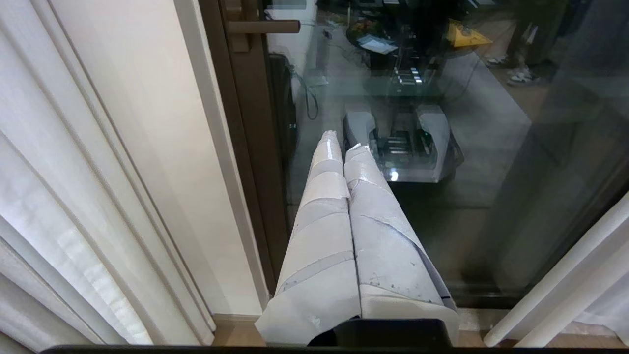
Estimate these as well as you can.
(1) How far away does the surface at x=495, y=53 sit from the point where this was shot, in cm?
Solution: 58.8 centimetres.
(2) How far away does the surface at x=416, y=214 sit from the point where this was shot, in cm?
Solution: 93.7 centimetres.
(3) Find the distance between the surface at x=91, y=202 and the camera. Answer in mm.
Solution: 573 millimetres.
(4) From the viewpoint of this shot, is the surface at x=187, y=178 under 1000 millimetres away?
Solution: Yes.
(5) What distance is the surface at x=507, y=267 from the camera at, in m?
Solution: 1.134 metres.
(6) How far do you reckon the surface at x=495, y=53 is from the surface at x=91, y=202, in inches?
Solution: 31.1 inches.
